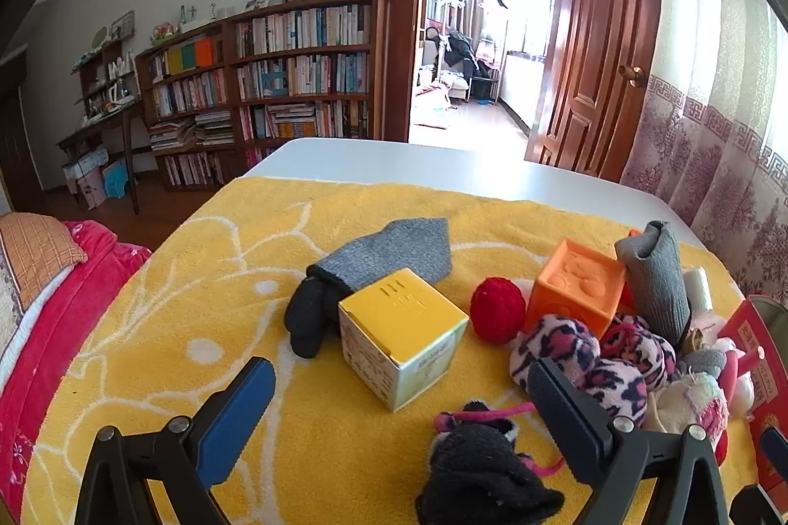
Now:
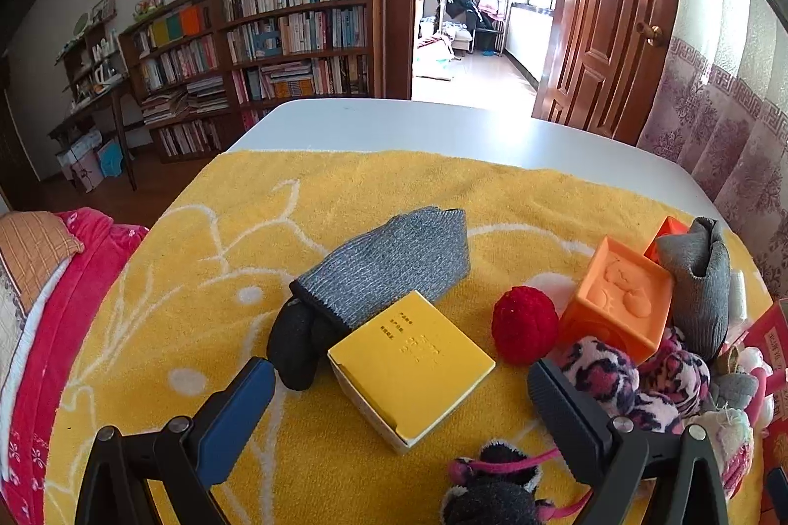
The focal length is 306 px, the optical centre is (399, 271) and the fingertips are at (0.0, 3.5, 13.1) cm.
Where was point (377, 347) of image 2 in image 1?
[377, 301]
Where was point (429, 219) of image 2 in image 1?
[419, 223]
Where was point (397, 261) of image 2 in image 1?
[393, 252]
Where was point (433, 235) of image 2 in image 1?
[422, 235]
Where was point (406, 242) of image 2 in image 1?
[400, 239]
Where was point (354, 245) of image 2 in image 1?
[359, 241]
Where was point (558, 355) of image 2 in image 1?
[527, 329]
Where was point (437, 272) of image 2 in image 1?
[424, 264]
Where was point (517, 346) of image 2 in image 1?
[490, 322]
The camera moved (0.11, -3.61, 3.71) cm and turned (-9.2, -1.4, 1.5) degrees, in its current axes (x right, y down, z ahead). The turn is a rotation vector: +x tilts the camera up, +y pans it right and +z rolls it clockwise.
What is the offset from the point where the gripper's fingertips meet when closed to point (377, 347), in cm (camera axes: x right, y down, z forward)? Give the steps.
In image 1: (377, 301)
Lens distortion: small
Without the rotation = (377, 301) rotated by (9.2, 1.4, -1.5) degrees = (385, 252)
Disparity in y = 252 − 347 = -95 px
Pixels from centre = 252 − 271 = -19 px
Depth = (focal length × move down − pixels from centre × move ahead) ÷ disparity = (306 × (-3.61) − (-19) × 3.71) ÷ (-95) = (-1104.66 − (-70.49)) ÷ (-95) = -1034.17 ÷ (-95) = 10.9 cm
Right of the camera = (x − centre x) × depth ÷ focal length = (377 − 399) × 10.9 ÷ 306 = -0.8 cm
Down from the camera = (y − centre y) × depth ÷ focal length = (347 − 271) × 10.9 ÷ 306 = 2.7 cm
From the fingertips = (right, down, depth) − fingertips = (-0.8, 2.7, 10.9) − (0.0, 3.5, 13.1) = (-0.8, -0.8, -2.2) cm
If I closed now, would that point be between the fingertips? maybe
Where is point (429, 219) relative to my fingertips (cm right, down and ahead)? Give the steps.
In image 1: (419, 223)
Lens distortion: small
Without the rotation = (419, 223) rotated by (9.2, 1.4, -1.5) degrees = (426, 170)
Disparity in y = 170 − 219 = -49 px
Pixels from centre = 170 − 271 = -101 px
Depth = (focal length × move down − pixels from centre × move ahead) ÷ disparity = (306 × (-3.61) − (-101) × 3.71) ÷ (-49) = (-1104.66 − (-374.71)) ÷ (-49) = -729.95 ÷ (-49) = 14.9 cm
Right of the camera = (x − centre x) × depth ÷ focal length = (429 − 399) × 14.9 ÷ 306 = 1.5 cm
Down from the camera = (y − centre y) × depth ÷ focal length = (219 − 271) × 14.9 ÷ 306 = -2.5 cm
From the fingertips = (right, down, depth) − fingertips = (1.5, -2.5, 14.9) − (0.0, 3.5, 13.1) = (1.5, -6.0, 1.8) cm
If I closed now, would that point be between the fingertips? no
